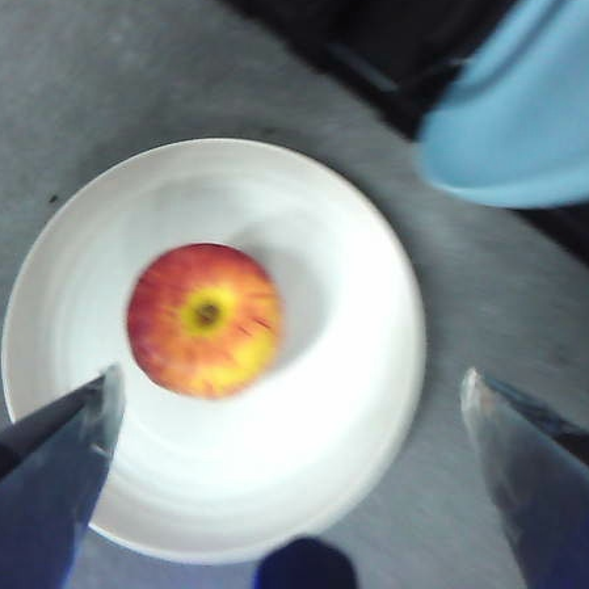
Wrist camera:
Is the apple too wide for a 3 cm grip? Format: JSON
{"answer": true}
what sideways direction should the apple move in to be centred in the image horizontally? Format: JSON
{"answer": "right"}
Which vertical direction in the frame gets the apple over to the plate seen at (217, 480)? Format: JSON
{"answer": "down"}
